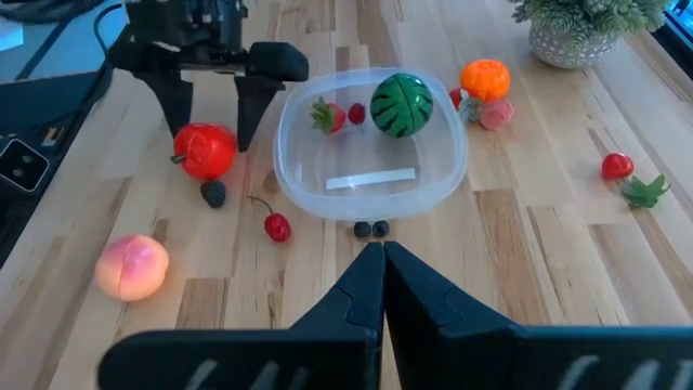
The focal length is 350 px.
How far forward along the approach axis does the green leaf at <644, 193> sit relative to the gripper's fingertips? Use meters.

0.202 m

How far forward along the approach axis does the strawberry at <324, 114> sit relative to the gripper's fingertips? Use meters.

0.290 m

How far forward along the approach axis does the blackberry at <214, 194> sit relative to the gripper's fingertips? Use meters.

0.224 m

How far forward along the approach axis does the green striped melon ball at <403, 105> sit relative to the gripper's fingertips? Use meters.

0.245 m

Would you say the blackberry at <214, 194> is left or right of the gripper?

left

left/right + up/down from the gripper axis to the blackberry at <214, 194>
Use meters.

left 0.146 m, down 0.062 m

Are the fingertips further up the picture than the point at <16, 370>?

yes

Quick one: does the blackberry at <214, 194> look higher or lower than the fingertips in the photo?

higher

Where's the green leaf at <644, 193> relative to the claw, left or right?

right

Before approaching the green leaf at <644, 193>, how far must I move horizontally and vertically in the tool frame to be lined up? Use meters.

right 0.253 m, down 0.053 m

